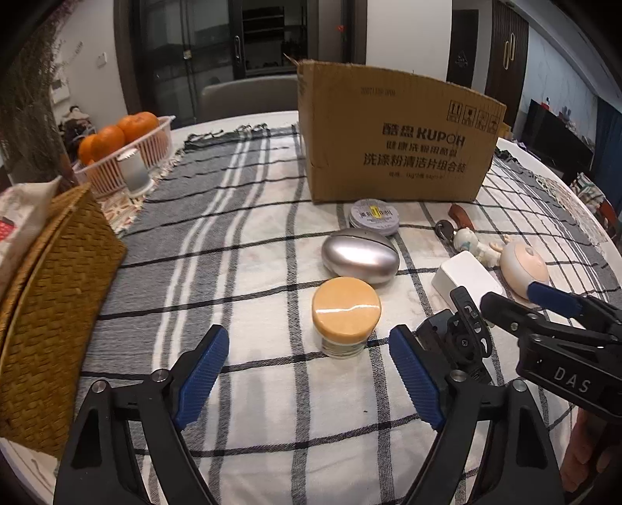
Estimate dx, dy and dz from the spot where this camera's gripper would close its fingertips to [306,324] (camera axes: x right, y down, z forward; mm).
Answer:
(-1, 8, 35)

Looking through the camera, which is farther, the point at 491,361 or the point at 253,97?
the point at 253,97

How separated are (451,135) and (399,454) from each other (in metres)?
0.28

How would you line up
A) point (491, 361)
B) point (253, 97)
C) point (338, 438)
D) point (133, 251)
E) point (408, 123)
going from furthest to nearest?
point (253, 97), point (133, 251), point (408, 123), point (491, 361), point (338, 438)

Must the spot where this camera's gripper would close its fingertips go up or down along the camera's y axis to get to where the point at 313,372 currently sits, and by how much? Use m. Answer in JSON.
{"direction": "down", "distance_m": 0.035}

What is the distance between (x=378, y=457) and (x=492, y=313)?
107mm

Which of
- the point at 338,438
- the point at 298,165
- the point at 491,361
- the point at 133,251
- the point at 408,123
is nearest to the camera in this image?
the point at 338,438

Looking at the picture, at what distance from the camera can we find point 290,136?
0.41 meters

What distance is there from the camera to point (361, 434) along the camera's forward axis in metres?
0.11

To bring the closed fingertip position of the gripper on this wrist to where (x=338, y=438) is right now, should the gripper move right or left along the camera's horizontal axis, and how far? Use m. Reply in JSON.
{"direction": "right", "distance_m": 0.018}

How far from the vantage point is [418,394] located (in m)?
0.07

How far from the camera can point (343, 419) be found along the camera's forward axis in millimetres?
121

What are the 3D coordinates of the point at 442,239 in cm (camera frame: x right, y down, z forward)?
(14.2, -2.6, 22.2)

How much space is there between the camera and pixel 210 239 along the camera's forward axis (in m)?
0.23

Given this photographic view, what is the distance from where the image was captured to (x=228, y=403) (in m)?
0.13

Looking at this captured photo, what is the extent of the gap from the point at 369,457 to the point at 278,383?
0.07m

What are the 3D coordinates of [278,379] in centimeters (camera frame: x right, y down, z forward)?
(-1.9, 7.4, 13.9)

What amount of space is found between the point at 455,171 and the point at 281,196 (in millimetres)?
209

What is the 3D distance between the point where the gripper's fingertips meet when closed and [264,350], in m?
0.04

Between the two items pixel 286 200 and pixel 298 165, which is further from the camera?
pixel 298 165

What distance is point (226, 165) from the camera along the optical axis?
33.6 cm

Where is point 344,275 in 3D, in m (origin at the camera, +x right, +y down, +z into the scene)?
(0.027, 0.009, 0.176)

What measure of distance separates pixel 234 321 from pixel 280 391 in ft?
0.20

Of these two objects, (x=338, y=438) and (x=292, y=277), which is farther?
(x=292, y=277)

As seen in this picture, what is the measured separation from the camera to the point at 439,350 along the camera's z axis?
13.3cm

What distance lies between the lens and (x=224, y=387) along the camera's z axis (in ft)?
0.44

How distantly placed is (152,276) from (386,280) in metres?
0.21
